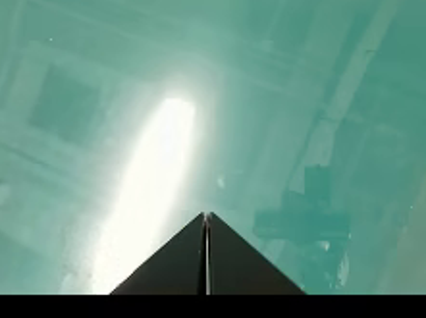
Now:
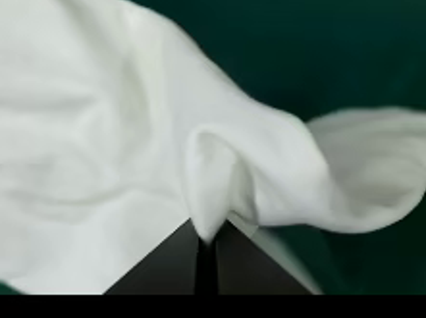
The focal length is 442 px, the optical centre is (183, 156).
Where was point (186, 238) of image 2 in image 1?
on the gripper
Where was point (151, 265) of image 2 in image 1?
on the gripper
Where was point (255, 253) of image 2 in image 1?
on the gripper
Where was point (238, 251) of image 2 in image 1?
on the gripper
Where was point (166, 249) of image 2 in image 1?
on the gripper
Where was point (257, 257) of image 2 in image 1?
on the gripper
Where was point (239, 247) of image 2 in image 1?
on the gripper
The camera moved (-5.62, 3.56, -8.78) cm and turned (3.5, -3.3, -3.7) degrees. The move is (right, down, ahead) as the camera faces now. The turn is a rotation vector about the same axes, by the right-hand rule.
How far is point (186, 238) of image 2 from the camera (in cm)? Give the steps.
Match in image 1: it moves with the camera, so can't triangulate
Estimated depth ≈ 14.0 cm
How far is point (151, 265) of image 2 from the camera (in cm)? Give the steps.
Match in image 1: it moves with the camera, so can't triangulate
Estimated depth ≈ 12.0 cm
